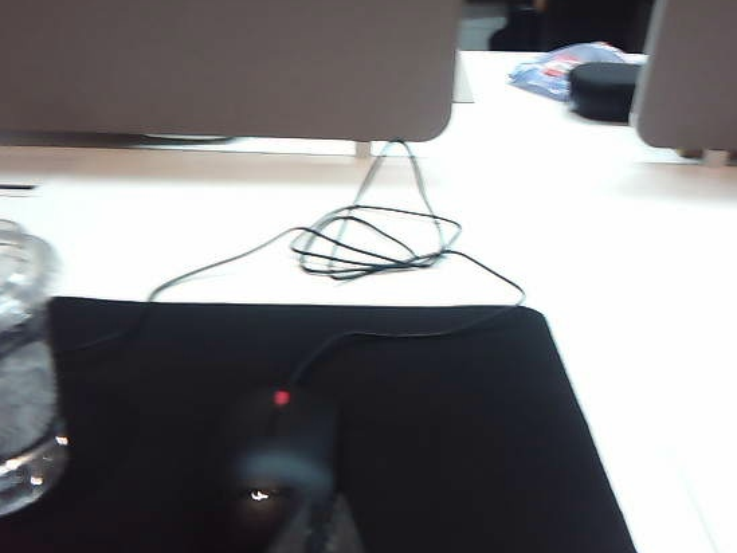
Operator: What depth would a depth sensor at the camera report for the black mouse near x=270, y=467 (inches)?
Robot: 10.2 inches
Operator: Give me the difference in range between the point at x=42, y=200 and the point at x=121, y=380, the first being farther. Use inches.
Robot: 9.7 inches
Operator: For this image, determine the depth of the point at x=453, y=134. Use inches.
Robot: 31.5 inches
